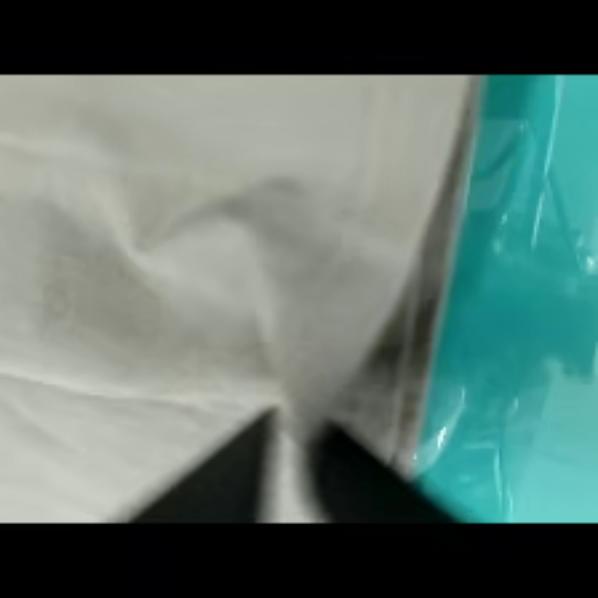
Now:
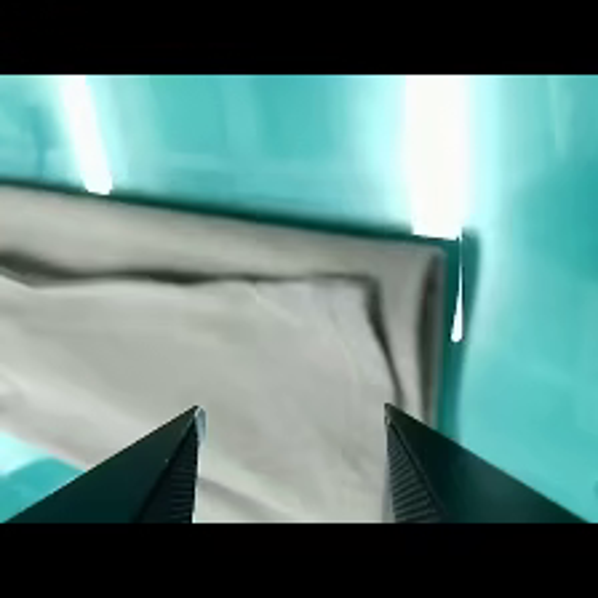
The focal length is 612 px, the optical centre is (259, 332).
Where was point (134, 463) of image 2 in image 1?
on the gripper
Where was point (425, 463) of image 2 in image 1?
on the gripper
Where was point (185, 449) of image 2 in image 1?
on the gripper
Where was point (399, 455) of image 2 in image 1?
on the gripper
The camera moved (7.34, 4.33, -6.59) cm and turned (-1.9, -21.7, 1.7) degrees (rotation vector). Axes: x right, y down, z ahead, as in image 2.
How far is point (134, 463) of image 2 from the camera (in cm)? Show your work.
Same point in image 1: it moves with the camera, so can't triangulate
Estimated depth ≈ 12.9 cm
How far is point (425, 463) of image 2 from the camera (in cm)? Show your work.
Same point in image 1: it moves with the camera, so can't triangulate
Estimated depth ≈ 12.8 cm
